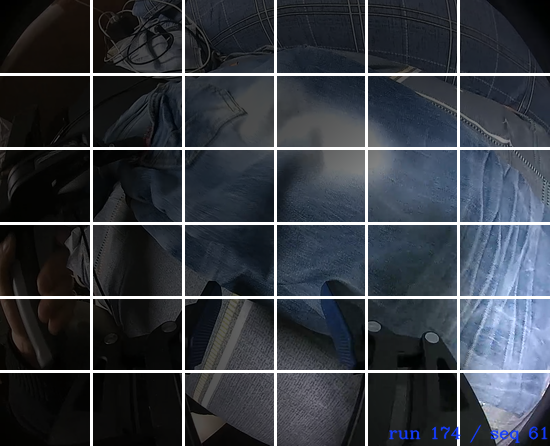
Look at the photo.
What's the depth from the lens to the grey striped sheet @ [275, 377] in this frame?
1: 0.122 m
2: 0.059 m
1: 0.122 m
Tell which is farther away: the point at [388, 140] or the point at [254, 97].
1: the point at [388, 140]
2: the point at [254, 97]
2: the point at [254, 97]
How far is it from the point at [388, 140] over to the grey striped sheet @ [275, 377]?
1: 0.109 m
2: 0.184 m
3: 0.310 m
2: 0.184 m
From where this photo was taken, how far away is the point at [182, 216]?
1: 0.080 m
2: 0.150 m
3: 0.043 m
2: 0.150 m
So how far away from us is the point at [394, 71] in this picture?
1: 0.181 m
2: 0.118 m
1: 0.181 m
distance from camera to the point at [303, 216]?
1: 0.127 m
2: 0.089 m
1: 0.127 m
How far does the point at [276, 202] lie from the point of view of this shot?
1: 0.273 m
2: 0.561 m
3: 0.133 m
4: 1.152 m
3: 0.133 m
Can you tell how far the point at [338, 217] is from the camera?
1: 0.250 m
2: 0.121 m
2: 0.121 m
